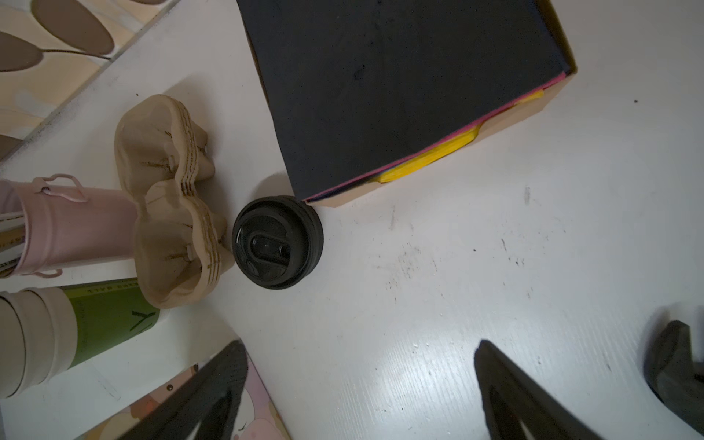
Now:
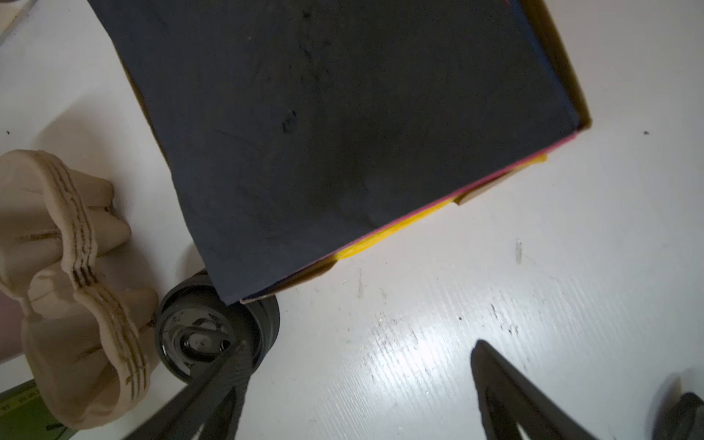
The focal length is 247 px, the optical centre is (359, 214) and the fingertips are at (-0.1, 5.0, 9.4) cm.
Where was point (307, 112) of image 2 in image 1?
[373, 66]
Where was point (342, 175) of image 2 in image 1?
[392, 111]
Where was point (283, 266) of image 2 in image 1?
[341, 174]
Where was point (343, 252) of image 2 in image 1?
[385, 173]
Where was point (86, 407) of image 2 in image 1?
[170, 291]
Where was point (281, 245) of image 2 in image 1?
[343, 160]
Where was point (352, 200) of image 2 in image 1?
[398, 130]
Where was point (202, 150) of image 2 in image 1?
[295, 90]
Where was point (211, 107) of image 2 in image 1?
[304, 61]
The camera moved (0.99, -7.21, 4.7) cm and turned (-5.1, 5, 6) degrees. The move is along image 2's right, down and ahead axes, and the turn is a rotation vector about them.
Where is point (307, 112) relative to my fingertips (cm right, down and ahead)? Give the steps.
Match in image 1: (373, 66)
Lens distortion: small, but non-square pixels can throw off triangulation
Estimated depth ≈ 13.2 cm
Right of the camera ≈ -2.8 cm
Down from the camera ≈ -5.1 cm
From the fingertips = (right, down, depth) − fingertips = (-2.8, -5.1, 13.2) − (-0.1, 5.0, 9.4) = (-2.7, -10.1, 3.8) cm
Would the fingertips close on that exact spot? no
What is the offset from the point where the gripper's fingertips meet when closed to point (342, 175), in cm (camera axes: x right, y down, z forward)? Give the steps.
Match in image 1: (392, 111)
Lens distortion: small
Without the rotation = (392, 111) rotated by (5.1, -5, -6) degrees = (359, 83)
Parallax in y = 83 − 175 = -92 px
Pixels from centre = 83 − 214 = -131 px
Depth = (focal length × move down − pixels from centre × move ahead) / parallax = (247 × (-7.21) − (-131) × 4.7) / (-92) = (-1780.87 − (-615.7)) / (-92) = -1165.17 / (-92) = 12.7 cm
Right of the camera ≈ -0.9 cm
Down from the camera ≈ -1.8 cm
From the fingertips = (right, down, depth) − fingertips = (-0.9, -1.8, 12.7) − (-0.1, 5.0, 9.4) = (-0.8, -6.8, 3.3) cm
Would the fingertips close on that exact spot? no
